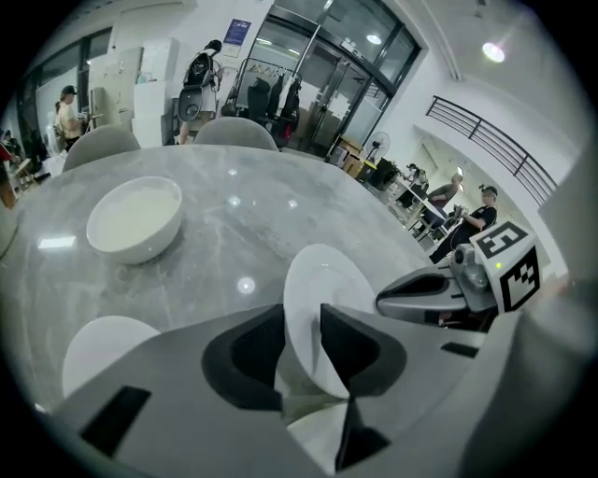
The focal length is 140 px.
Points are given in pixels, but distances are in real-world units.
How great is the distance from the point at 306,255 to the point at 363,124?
452.3cm

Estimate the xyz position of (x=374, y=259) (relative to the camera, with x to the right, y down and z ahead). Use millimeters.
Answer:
(131, 41, 242)

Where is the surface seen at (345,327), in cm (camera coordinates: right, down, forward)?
(2.4, 5.2, 7.1)

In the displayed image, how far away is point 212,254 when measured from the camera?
13.9cm

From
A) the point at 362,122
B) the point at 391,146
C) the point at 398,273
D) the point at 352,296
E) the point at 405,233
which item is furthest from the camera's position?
the point at 391,146

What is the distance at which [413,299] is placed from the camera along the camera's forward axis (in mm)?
130

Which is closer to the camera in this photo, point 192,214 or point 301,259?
point 301,259

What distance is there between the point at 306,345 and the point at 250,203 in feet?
0.66

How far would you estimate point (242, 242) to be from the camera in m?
0.16

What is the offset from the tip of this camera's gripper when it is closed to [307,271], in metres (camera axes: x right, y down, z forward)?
(-0.004, -0.023, 0.015)

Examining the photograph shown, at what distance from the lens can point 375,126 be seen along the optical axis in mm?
3054

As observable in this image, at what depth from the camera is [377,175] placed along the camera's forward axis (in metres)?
3.55

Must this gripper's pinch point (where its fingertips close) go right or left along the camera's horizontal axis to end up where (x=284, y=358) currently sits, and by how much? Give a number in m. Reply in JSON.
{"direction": "left", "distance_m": 0.025}

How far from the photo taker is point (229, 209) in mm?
187

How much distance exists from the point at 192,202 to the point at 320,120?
3.71 meters

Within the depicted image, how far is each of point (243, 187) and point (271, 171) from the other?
0.10 meters

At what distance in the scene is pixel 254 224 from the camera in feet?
0.62

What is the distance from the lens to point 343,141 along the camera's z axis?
3018 mm

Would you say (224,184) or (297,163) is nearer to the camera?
(224,184)

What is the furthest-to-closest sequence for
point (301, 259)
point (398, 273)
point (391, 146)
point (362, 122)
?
point (391, 146) > point (362, 122) > point (398, 273) > point (301, 259)

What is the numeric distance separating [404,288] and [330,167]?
48.6 centimetres

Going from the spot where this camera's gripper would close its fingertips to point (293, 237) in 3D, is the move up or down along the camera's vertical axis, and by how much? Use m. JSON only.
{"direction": "up", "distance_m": 0.053}

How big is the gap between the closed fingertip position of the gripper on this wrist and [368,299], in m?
0.09

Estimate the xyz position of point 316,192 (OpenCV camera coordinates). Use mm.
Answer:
(31, -103, 318)

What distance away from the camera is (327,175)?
43.4 cm

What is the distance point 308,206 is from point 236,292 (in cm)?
19.7
